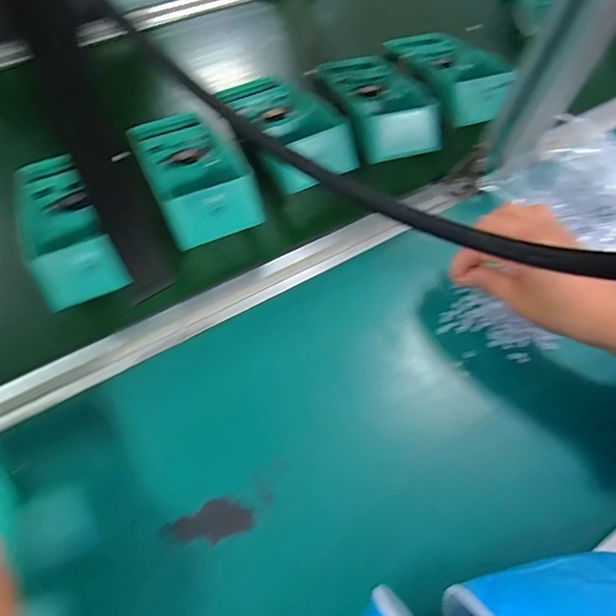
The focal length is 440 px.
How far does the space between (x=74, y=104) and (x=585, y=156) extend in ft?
2.335

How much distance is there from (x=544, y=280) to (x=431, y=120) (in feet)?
0.767

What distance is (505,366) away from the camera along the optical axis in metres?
0.383

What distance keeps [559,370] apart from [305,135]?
13.12 inches

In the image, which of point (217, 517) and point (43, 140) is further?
point (43, 140)

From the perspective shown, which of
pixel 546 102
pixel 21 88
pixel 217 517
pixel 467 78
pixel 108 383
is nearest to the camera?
pixel 217 517

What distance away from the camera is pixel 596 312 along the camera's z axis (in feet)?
1.035

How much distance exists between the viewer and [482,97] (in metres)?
0.507

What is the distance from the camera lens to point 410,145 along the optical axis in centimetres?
47.3

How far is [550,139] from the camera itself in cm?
43.2

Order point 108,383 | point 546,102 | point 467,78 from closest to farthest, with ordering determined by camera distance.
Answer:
point 108,383 → point 546,102 → point 467,78

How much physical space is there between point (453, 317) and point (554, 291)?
3.58 inches

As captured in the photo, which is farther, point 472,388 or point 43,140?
point 43,140

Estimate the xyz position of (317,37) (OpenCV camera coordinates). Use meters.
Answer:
(0.016, -0.445, 0.720)

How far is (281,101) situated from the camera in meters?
0.502

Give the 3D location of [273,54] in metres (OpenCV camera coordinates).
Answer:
(-0.055, -0.412, 0.713)

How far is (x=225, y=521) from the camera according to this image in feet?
1.044

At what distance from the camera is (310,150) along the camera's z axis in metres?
0.459

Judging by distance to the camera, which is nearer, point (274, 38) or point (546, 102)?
point (546, 102)

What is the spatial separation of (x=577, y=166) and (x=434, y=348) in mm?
235

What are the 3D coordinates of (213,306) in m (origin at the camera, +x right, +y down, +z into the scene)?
(-0.086, -0.002, 0.402)

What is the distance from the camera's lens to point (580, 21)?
0.340 metres

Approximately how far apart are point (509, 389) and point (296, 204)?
27.2cm
